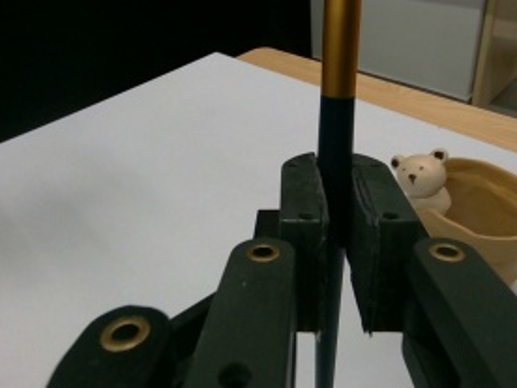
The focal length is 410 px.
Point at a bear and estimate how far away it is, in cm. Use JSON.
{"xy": [420, 169], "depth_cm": 22.8}
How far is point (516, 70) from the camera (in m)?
1.701
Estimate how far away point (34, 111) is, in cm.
102.8
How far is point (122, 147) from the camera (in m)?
0.466
